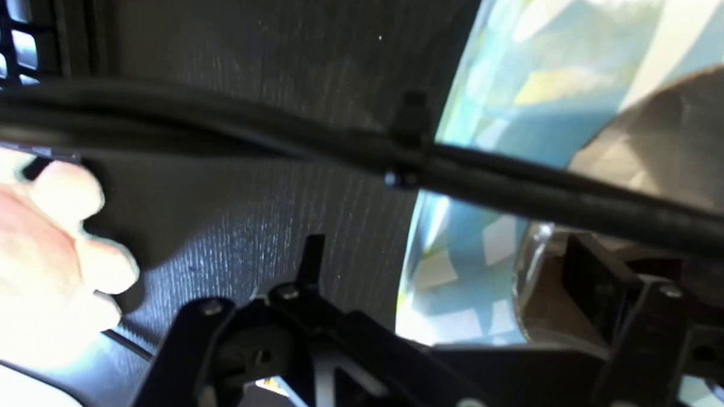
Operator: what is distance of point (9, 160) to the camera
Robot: 28.8 centimetres
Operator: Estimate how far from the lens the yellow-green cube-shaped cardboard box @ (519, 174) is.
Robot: not in view
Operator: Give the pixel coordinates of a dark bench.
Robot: (251, 208)
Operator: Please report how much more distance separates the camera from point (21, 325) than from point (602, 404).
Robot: 20.7 centimetres
